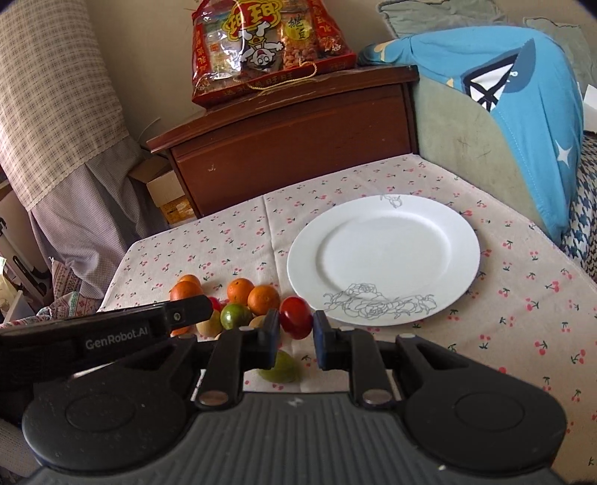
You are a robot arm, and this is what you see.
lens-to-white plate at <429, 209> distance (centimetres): 30.5
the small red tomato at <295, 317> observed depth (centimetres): 13.7
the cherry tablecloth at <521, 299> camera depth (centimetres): 18.3
